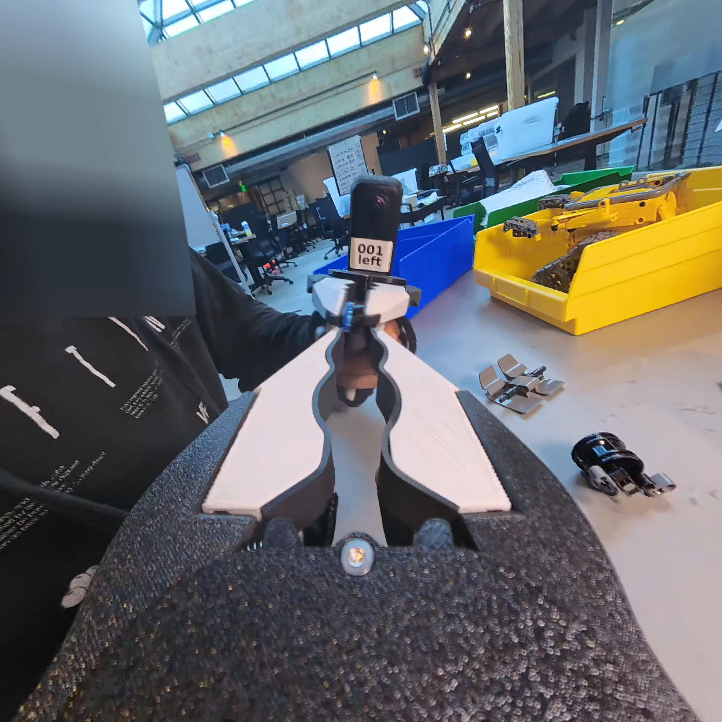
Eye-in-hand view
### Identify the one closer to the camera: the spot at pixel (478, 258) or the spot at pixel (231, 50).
The spot at pixel (478, 258).

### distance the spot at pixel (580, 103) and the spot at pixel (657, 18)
0.95 m.

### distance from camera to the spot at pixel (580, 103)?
4.45 m.

